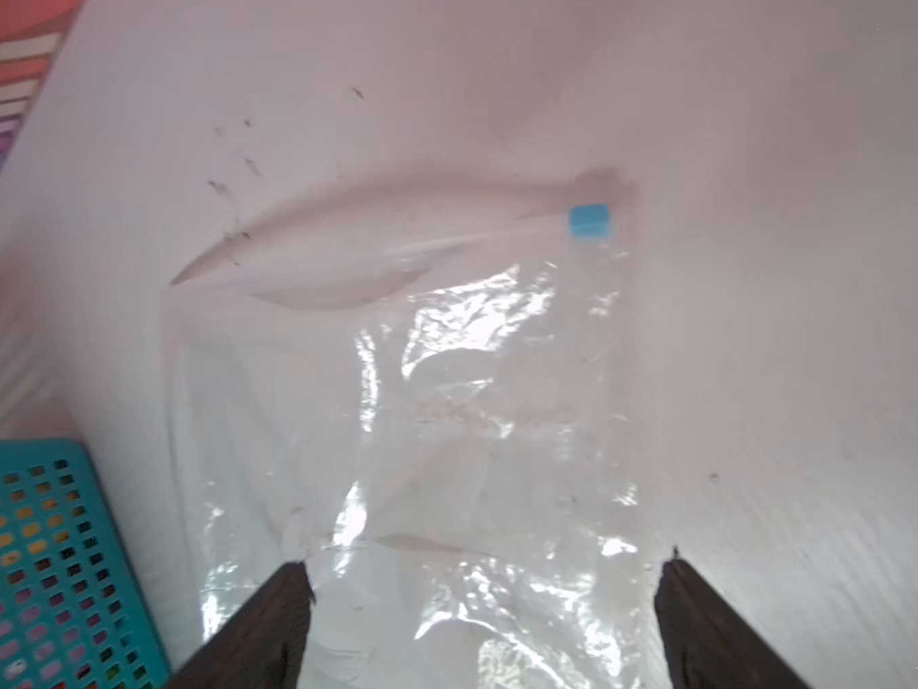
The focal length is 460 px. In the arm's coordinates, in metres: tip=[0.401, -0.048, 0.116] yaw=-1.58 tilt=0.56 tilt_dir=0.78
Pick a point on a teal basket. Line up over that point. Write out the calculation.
Teal basket: at (9, 589)
Where the gripper would land: (578, 437)
Error right in the image: about -0.312 m
Error up in the image: about -0.105 m
Image right, in the arm's axes = (cos(yaw), sin(yaw)) = (cos(-1.58), sin(-1.58)) = (-0.009, -1.000)
Image up, in the arm's axes = (-sin(yaw), cos(yaw)) = (1.000, -0.009)
Move = error right * image right + error up * image up = -0.312 * (-0.009, -1.000) + (-0.105) * (1.000, -0.009) = (-0.102, 0.313) m
Target = tip + move = (0.401, -0.048) + (-0.102, 0.313) = (0.299, 0.265) m
Distance to move = sqrt((-0.102)^2 + 0.313^2) = 0.329 m
Already lined up (within 0.02 m)? 0.329 >= 0.02, so no
